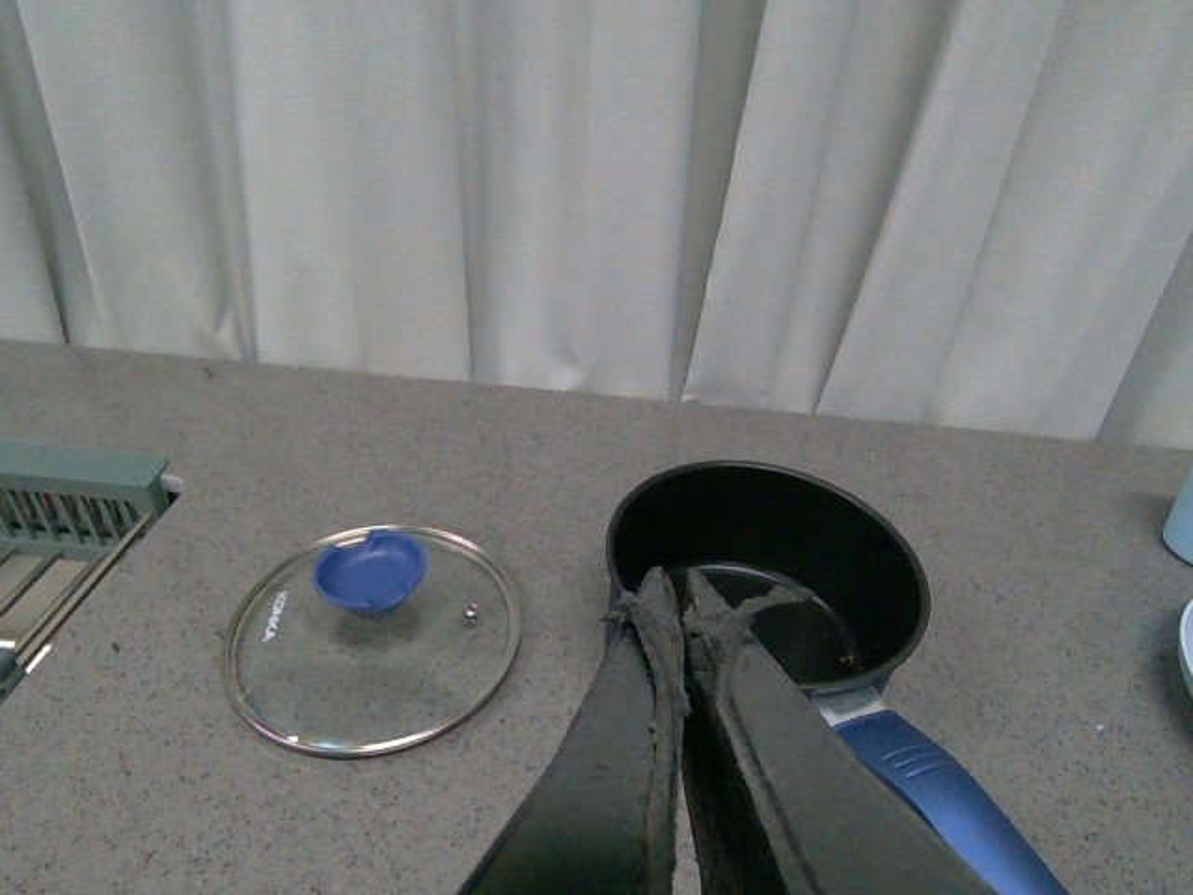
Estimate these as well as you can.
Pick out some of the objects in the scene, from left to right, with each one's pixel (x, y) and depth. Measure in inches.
1. green dish rack: [68, 515], 22.7 in
2. glass pot lid: [373, 640], 17.3 in
3. black pot with blue handle: [752, 528], 18.9 in
4. white curtain: [964, 213], 22.3 in
5. light blue cup: [1179, 526], 21.9 in

